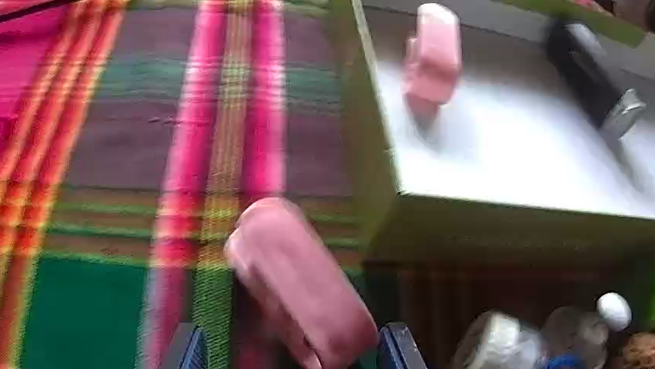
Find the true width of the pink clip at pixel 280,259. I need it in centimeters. about 2.2 centimeters
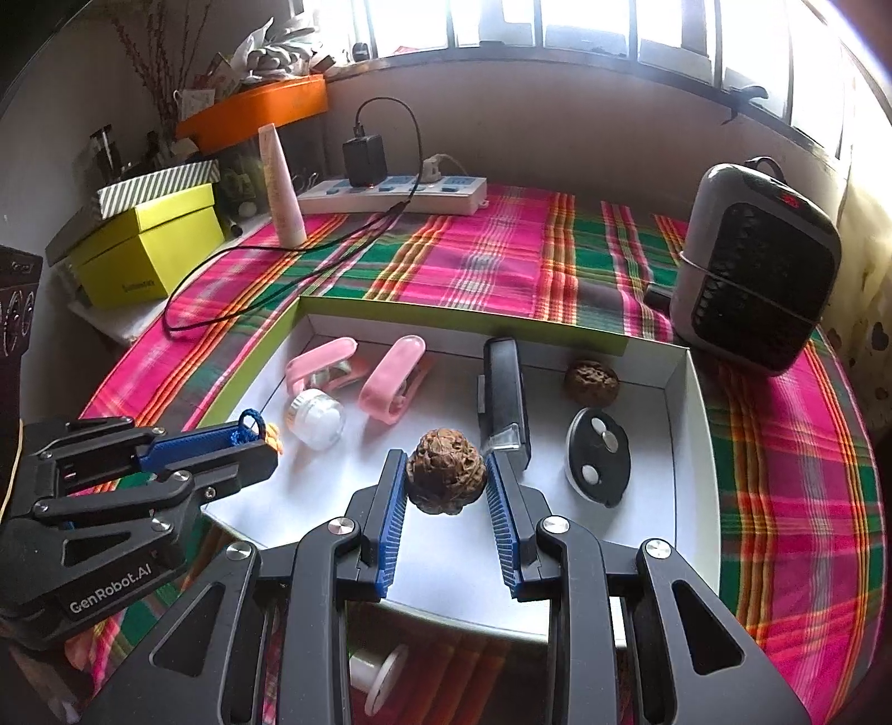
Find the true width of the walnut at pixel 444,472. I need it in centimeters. about 2.6 centimeters
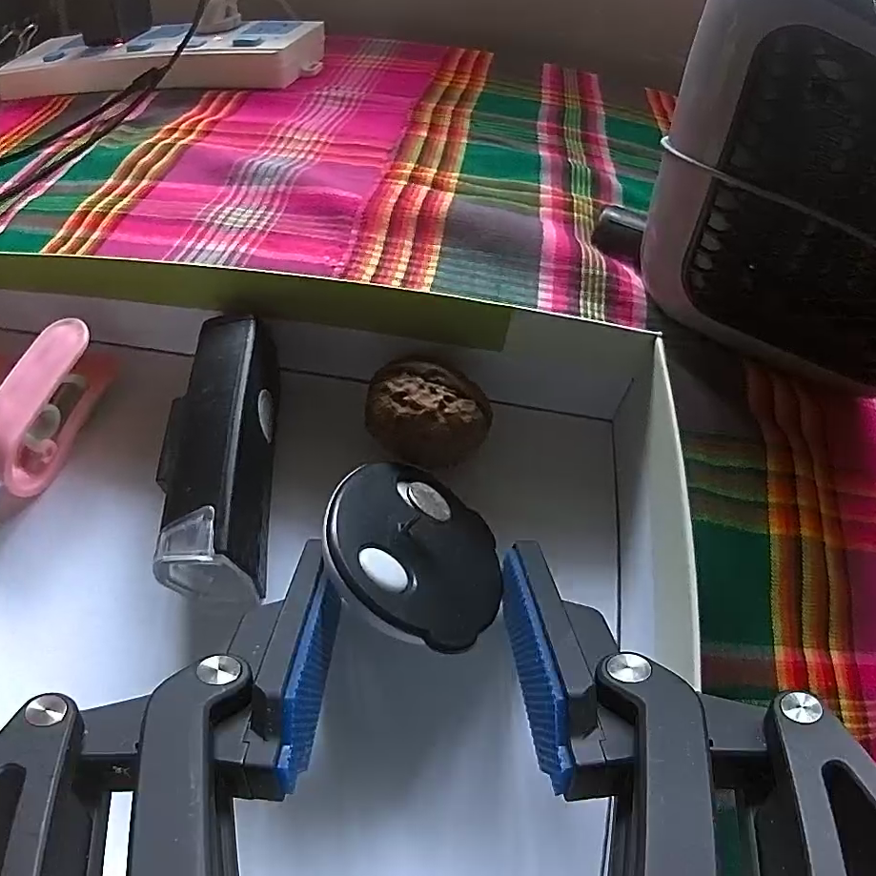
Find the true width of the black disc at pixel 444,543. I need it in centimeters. about 4.1 centimeters
